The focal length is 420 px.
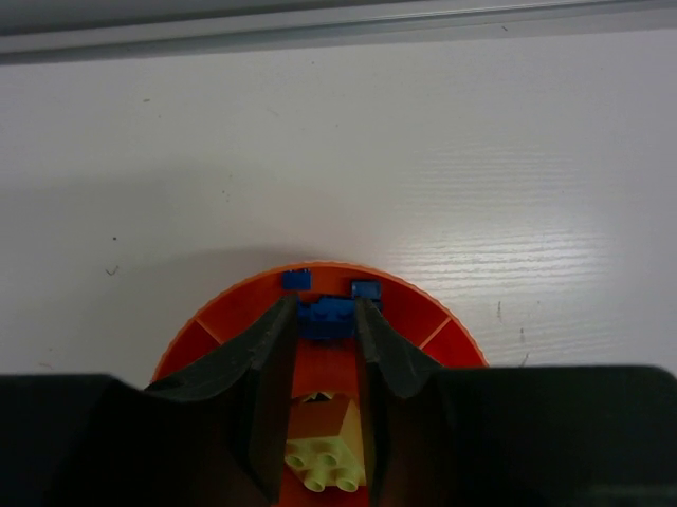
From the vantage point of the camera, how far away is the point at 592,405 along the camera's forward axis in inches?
1.27

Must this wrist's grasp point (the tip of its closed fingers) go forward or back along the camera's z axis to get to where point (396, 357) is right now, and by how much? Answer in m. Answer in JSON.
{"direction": "back", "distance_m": 0.061}

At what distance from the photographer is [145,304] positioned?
25.4 centimetres

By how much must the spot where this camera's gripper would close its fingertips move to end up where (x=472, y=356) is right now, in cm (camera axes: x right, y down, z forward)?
(6.0, 2.4, 2.2)

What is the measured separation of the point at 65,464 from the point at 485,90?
283 mm

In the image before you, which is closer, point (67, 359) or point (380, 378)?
point (380, 378)

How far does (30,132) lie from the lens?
24.9cm

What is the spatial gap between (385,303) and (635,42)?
9.75 inches

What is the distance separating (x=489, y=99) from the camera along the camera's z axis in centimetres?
26.2

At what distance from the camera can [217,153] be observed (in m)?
0.26

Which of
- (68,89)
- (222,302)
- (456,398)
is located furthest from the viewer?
(68,89)

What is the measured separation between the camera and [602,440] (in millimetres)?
30

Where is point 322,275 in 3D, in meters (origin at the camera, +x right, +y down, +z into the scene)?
(-0.009, 0.009, 0.181)

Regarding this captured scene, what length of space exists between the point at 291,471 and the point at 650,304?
0.819ft

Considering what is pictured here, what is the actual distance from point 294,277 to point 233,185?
0.10 meters

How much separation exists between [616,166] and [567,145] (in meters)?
0.04

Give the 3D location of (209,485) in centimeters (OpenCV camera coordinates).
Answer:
(-2.0, 3.6, 6.3)

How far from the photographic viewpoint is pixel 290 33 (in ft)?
0.88

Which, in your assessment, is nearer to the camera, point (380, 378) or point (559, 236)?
point (380, 378)

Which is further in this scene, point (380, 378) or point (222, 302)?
point (222, 302)

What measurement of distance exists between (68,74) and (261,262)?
16.4cm

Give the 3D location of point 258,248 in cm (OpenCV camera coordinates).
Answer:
(-5.2, -0.3, 25.7)

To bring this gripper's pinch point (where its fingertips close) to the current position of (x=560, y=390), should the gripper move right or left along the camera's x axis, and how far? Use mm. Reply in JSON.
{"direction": "right", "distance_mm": 24}

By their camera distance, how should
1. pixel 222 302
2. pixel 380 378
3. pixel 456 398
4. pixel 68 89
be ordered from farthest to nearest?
pixel 68 89
pixel 222 302
pixel 380 378
pixel 456 398

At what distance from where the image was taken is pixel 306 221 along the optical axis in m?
0.26

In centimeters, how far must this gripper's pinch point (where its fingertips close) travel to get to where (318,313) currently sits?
2.0

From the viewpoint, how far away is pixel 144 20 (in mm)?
270
